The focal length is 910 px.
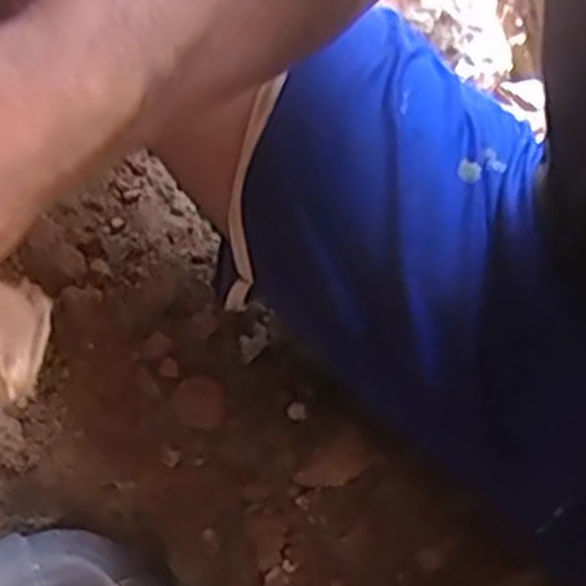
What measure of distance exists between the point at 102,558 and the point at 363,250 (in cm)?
29.3

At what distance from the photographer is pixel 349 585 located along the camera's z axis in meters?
0.567

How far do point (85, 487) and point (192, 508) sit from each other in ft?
0.318

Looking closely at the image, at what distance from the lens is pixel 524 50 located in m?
0.931

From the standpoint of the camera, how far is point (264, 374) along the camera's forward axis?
25.70 inches

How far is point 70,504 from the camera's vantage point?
67.6 cm

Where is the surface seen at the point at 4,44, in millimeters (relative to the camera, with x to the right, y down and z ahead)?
(-72, -61, 237)

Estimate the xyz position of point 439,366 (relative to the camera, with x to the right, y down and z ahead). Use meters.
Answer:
(0.076, 0.040, 0.482)

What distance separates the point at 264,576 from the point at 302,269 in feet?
0.680

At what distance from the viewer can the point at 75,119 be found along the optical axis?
241 mm

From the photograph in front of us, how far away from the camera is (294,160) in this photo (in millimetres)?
519

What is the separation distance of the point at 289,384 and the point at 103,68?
417 millimetres

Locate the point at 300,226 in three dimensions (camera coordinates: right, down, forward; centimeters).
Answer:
(0.4, -3.5, 51.6)

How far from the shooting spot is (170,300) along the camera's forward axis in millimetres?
675

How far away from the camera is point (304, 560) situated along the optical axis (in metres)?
0.577

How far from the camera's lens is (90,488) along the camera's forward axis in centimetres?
66.6
